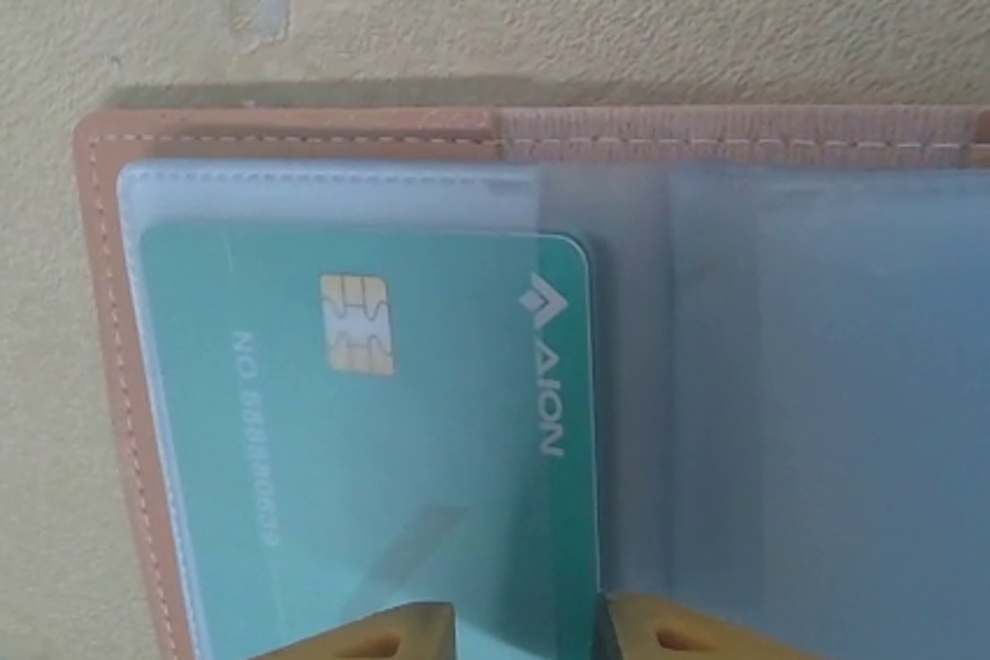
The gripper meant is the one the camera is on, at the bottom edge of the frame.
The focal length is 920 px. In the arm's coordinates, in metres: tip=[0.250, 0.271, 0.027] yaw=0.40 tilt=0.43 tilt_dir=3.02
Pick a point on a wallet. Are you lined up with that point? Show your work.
Wallet: at (898, 389)
Where the gripper would land: (551, 607)
Error right in the image ≈ 0.032 m
Error up in the image ≈ 0.028 m
Image right, in the arm's axes = (cos(yaw), sin(yaw)) = (cos(0.40), sin(0.40)) = (0.921, 0.389)
Image up, in the arm's axes = (-sin(yaw), cos(yaw)) = (-0.389, 0.921)
Move = error right · image right + error up · image up = 0.032 · (0.921, 0.389) + 0.028 · (-0.389, 0.921) = (0.019, 0.038) m
Target = tip + move = (0.250, 0.271) + (0.019, 0.038) = (0.269, 0.309) m
Distance to move = √(0.019² + 0.038²) = 0.042 m
Lined up (within 0.02 m)? 0.042 ≥ 0.02, so no
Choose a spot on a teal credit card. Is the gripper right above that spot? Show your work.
Teal credit card: at (372, 396)
Where the gripper would land: (551, 607)
Error right in the image ≈ -0.020 m
Error up in the image ≈ 0.022 m
Image right, in the arm's axes = (cos(yaw), sin(yaw)) = (cos(0.40), sin(0.40)) = (0.921, 0.389)
Image up, in the arm's axes = (-sin(yaw), cos(yaw)) = (-0.389, 0.921)
Move = error right · image right + error up · image up = -0.020 · (0.921, 0.389) + 0.022 · (-0.389, 0.921) = (-0.027, 0.012) m
Target = tip + move = (0.250, 0.271) + (-0.027, 0.012) = (0.223, 0.283) m
Distance to move = √((-0.027)² + 0.012²) = 0.030 m
Lined up (within 0.02 m)? 0.030 ≥ 0.02, so no
